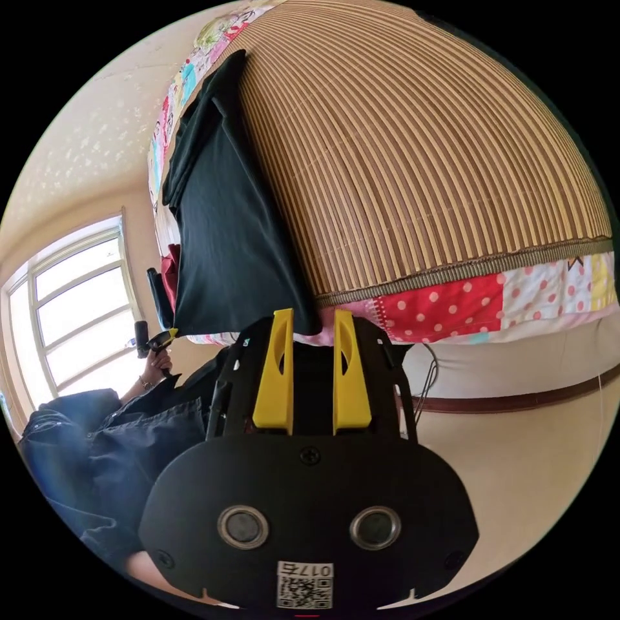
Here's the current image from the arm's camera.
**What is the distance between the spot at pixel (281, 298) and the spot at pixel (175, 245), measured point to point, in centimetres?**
84.0 centimetres.

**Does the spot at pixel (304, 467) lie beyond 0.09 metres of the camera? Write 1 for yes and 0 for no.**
0

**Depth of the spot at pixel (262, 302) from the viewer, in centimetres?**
34.2 centimetres.

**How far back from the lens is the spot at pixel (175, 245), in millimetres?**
747 millimetres.

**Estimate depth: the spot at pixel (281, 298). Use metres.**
0.305 metres.

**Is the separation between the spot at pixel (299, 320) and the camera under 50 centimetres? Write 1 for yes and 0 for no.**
1

